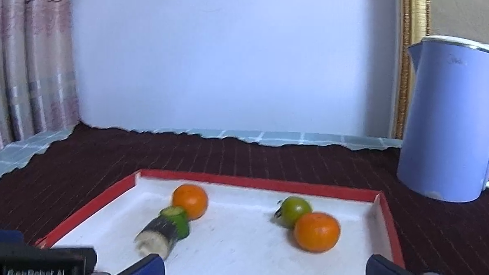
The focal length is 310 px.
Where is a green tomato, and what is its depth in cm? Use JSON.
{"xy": [294, 205], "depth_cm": 31.8}
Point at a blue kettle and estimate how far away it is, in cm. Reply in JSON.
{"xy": [450, 150], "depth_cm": 37.5}
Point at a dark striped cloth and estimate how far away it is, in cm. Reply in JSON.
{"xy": [456, 241], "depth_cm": 30.1}
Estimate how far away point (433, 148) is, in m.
0.390
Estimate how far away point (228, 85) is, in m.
0.928
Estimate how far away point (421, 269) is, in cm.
26.3
